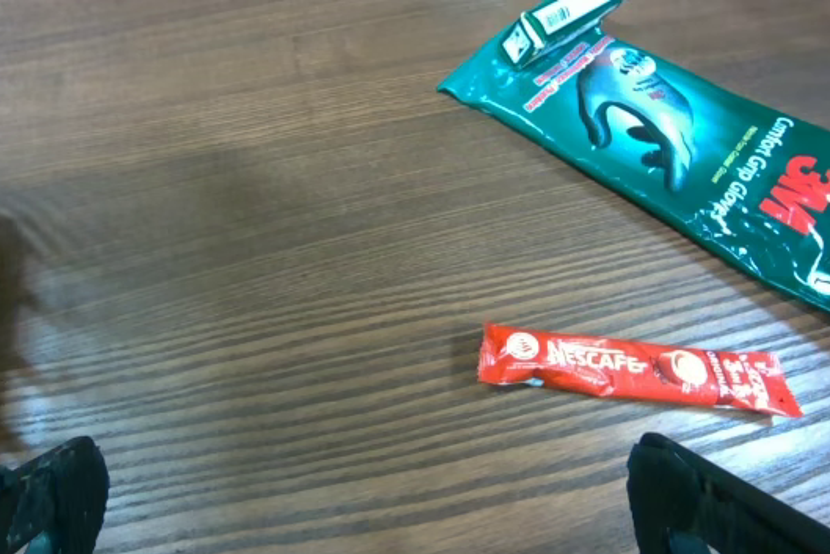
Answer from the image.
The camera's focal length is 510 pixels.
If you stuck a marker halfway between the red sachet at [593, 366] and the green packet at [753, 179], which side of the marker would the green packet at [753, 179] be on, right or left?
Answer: right
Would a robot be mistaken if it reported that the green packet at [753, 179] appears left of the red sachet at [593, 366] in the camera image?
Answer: yes
